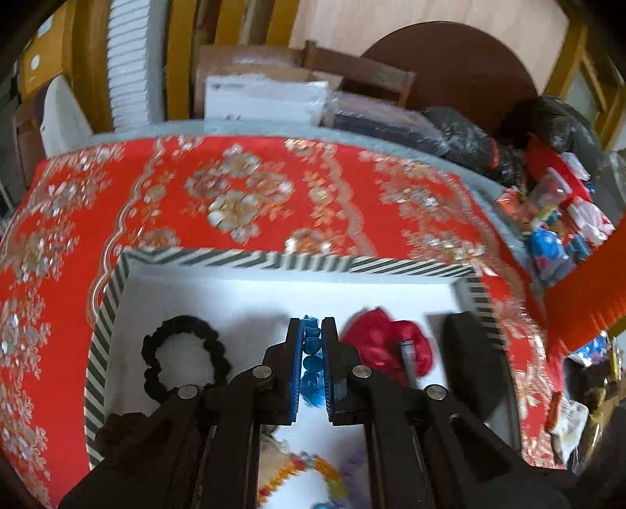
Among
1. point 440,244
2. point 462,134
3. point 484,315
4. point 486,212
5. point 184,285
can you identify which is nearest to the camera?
point 184,285

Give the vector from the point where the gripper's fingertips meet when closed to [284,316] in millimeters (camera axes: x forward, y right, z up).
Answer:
(48, -22, -6)

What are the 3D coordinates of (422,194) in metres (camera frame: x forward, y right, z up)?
(0.349, 0.175, 0.110)

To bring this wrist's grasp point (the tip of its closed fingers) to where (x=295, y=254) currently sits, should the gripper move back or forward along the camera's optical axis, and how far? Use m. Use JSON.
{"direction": "forward", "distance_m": 0.042}

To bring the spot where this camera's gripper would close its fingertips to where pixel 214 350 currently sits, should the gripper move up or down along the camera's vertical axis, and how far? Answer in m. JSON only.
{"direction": "down", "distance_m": 0.024}

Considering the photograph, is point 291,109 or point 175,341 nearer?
point 175,341

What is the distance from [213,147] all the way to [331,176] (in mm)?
176

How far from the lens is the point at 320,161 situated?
329mm

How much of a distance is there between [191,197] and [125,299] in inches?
5.44

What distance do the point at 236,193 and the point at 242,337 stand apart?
164 millimetres

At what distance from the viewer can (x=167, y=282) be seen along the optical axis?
0.168m

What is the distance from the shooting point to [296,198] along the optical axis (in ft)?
0.881

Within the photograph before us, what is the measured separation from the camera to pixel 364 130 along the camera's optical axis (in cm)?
45.7

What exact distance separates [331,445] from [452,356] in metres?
0.126

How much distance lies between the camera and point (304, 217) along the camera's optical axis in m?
0.254

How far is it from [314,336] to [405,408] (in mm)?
66

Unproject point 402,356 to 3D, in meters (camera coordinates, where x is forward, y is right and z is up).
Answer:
(0.159, 0.065, -0.068)

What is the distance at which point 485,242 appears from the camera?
1.056 feet

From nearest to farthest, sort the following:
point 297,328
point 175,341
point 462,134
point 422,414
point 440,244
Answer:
point 422,414
point 297,328
point 175,341
point 440,244
point 462,134

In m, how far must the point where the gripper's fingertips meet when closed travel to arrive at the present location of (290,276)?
0.066

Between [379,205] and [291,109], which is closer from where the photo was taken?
[379,205]

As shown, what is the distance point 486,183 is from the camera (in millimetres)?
521

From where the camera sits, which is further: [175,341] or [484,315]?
[484,315]

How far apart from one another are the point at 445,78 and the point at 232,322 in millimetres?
1159

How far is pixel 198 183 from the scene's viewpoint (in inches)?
9.82

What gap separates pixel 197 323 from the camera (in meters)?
0.150

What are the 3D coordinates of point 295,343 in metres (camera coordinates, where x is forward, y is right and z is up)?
(0.099, -0.008, -0.034)
